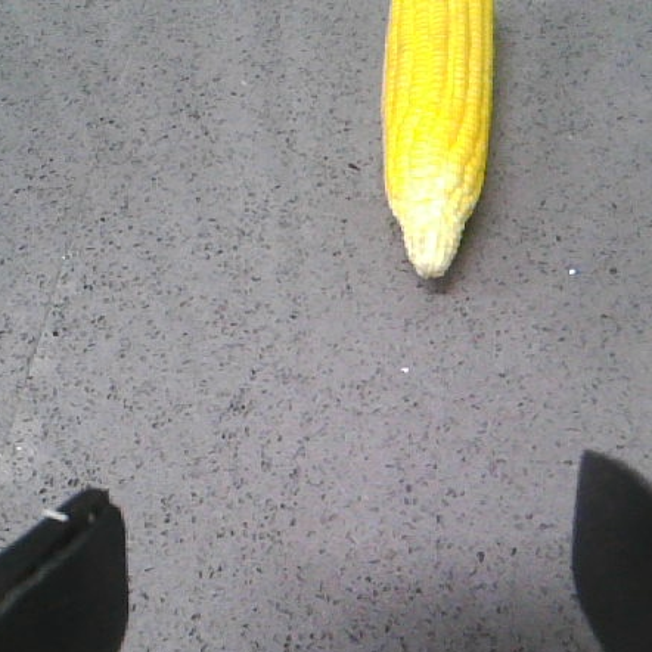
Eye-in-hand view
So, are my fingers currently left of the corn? Yes
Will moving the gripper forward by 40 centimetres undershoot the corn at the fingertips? No
